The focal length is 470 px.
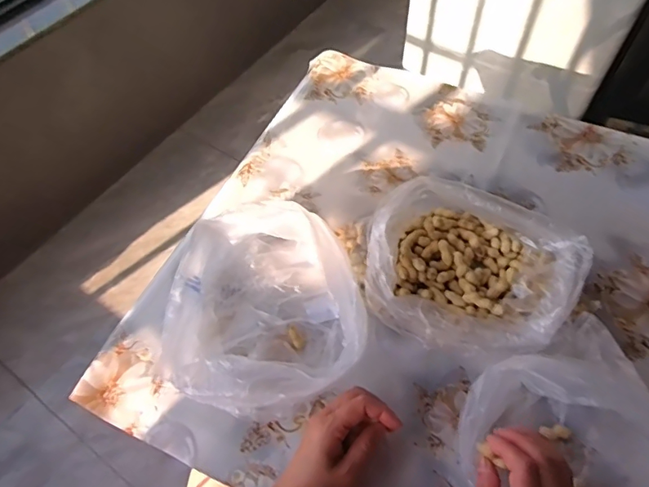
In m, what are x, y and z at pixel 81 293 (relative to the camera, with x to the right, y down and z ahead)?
(-0.619, 0.128, 1.188)

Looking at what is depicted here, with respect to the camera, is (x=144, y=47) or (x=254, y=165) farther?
(x=144, y=47)

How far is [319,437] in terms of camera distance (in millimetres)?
411

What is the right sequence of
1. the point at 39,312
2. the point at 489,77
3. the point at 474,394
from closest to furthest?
the point at 474,394 → the point at 39,312 → the point at 489,77

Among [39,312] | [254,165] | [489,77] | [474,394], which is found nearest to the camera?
[474,394]

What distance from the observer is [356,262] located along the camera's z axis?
558mm

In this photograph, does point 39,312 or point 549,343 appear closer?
point 549,343

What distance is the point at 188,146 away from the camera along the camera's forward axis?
55.52 inches

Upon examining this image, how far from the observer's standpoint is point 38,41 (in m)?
1.04

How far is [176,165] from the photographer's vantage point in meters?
1.39

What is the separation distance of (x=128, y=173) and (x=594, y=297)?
4.184 feet

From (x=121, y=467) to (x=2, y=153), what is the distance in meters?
0.76

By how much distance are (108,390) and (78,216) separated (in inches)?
38.47

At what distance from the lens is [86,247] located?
1.27 m

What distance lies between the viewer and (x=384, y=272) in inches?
19.43

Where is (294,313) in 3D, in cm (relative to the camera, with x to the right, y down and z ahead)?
(-3.4, 8.0, 53.2)

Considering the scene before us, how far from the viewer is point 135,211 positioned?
134.0 centimetres

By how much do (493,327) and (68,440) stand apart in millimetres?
982

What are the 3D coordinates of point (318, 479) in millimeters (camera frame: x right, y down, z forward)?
(-5, 204, 403)

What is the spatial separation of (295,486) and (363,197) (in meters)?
0.37

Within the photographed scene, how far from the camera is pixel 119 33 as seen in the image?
3.855ft

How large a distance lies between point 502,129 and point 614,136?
0.517 feet
